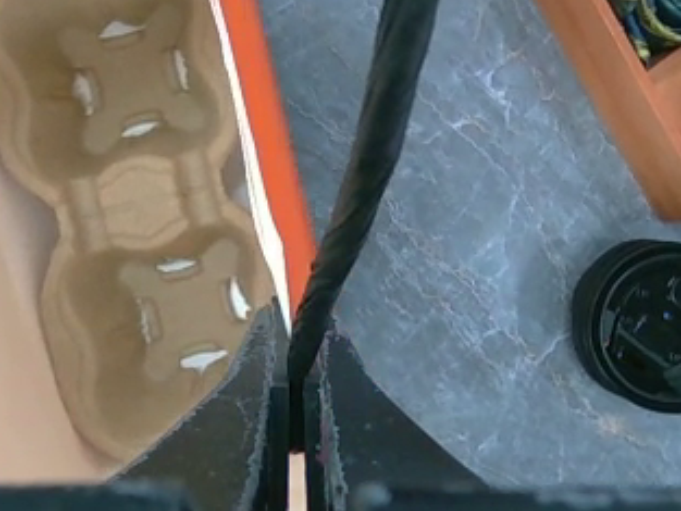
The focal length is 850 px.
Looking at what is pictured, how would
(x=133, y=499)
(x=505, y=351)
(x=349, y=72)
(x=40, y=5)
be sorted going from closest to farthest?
1. (x=133, y=499)
2. (x=40, y=5)
3. (x=349, y=72)
4. (x=505, y=351)

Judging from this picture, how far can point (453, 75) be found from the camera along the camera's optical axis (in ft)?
1.52

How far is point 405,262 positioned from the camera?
18.15 inches

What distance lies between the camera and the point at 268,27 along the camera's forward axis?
0.43m

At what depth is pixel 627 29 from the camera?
1.464 ft

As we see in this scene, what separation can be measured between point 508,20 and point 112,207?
250mm

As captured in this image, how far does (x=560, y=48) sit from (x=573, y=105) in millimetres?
33

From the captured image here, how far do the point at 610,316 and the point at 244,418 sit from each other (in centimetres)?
40.0

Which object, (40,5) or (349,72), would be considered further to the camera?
(349,72)

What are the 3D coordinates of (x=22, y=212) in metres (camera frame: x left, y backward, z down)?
(0.144, -0.380, -0.020)

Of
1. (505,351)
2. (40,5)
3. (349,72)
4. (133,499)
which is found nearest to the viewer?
(133,499)

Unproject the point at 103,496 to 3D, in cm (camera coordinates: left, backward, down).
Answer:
(1.0, -3.4, 1.0)

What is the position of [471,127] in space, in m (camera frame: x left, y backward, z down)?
(-0.072, -0.469, -0.071)

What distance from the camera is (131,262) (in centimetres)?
35.9

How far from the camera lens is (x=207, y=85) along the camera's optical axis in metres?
0.36

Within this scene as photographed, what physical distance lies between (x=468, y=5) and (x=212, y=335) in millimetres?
235

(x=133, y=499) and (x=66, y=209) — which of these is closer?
(x=133, y=499)

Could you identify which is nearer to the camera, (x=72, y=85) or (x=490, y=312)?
(x=72, y=85)

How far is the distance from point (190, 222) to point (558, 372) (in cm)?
24.3

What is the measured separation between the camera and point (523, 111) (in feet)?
1.57

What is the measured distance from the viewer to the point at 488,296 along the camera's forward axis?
0.48 metres

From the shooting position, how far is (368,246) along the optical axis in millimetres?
454

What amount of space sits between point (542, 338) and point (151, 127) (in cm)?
25.5
